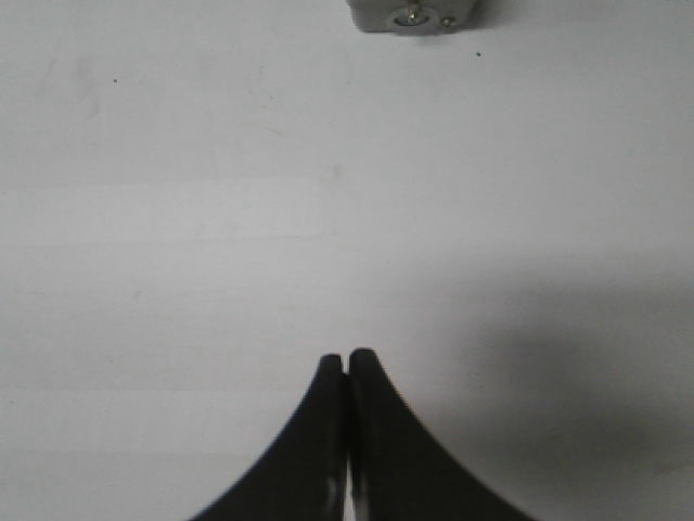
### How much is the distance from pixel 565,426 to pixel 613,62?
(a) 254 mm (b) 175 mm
b

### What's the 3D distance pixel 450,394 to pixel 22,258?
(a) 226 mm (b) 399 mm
a

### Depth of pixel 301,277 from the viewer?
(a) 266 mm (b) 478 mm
a

